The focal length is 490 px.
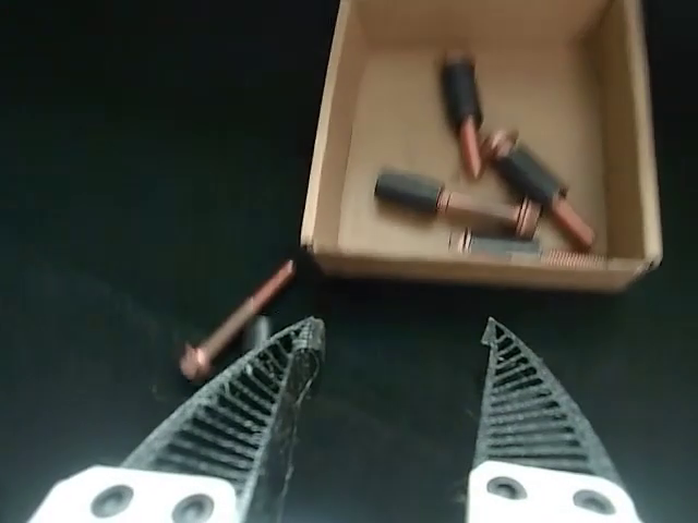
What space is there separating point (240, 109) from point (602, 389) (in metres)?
0.261

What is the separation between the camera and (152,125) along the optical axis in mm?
322

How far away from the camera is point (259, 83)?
1.058 feet

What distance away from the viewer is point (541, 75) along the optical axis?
11.46 inches

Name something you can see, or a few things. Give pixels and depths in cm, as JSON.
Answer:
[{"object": "bolt", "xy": [235, 320], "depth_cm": 25.3}, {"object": "box", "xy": [376, 98], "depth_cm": 30.2}]

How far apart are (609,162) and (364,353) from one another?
0.162 meters

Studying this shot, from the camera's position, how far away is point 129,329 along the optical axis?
27.0 cm

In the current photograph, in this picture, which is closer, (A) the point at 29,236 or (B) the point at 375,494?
(B) the point at 375,494

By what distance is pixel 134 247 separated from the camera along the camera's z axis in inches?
11.35

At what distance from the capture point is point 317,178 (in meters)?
0.237

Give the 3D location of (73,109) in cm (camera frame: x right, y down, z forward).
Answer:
(-19.7, -10.4, 33.7)

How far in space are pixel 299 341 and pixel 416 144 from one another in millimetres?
191

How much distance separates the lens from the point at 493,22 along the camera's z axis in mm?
289

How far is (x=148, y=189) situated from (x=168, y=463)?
9.96 inches

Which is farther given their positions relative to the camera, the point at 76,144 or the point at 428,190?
the point at 76,144

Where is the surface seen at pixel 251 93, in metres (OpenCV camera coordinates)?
(-0.071, -0.110, 0.320)

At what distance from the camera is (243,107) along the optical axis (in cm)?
31.6

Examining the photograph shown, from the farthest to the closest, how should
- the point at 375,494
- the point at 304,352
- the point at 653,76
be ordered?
the point at 653,76, the point at 375,494, the point at 304,352
